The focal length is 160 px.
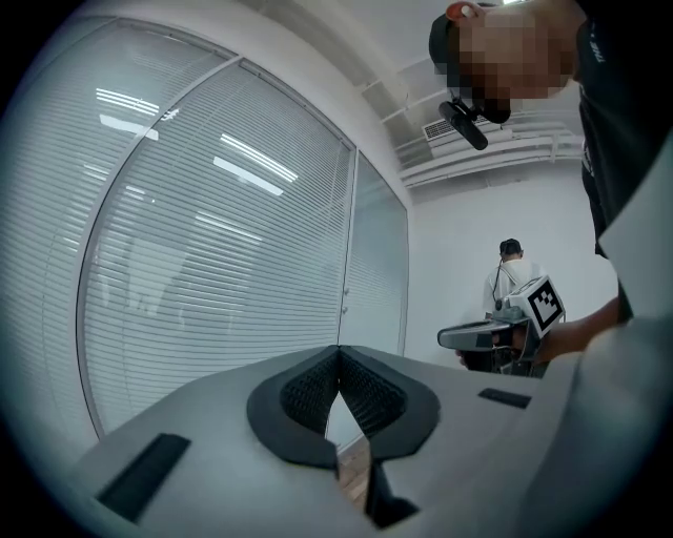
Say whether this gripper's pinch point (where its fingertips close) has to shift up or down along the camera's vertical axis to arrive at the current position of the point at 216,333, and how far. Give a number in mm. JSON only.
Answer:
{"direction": "down", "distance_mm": 177}

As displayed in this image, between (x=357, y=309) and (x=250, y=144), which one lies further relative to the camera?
(x=357, y=309)

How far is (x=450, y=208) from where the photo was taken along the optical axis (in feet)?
5.86

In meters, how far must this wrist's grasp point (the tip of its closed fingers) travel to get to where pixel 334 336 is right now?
0.81

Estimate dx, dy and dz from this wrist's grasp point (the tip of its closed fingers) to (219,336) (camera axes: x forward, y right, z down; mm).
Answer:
(353, -431, 191)

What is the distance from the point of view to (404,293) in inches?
63.79

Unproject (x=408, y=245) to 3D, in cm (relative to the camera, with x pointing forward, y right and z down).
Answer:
(184.8, 86.7, -28.5)

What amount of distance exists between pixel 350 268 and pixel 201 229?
0.79m

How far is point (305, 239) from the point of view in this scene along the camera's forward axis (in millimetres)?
770

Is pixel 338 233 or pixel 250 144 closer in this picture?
pixel 250 144

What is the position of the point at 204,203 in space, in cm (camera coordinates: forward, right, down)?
(45.4, -48.6, -23.8)

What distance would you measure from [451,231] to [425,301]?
937 millimetres

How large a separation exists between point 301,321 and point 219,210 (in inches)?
22.84

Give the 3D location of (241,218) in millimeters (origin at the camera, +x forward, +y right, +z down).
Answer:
(556, -382, -200)

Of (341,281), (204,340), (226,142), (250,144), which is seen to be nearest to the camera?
(204,340)

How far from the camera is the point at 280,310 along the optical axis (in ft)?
2.11

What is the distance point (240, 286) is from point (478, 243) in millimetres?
2258

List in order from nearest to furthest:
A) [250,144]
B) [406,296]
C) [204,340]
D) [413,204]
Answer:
[204,340]
[250,144]
[406,296]
[413,204]

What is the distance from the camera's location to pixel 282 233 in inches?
26.86

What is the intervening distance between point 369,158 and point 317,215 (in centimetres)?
102.7

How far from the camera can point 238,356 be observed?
0.50 metres

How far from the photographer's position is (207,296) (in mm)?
453

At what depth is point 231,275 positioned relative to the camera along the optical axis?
0.52 m

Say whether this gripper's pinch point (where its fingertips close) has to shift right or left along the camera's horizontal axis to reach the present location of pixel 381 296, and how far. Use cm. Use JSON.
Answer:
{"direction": "right", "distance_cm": 33.8}

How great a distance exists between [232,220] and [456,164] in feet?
7.89

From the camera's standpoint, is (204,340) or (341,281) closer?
(204,340)

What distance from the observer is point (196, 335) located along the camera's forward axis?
407 mm
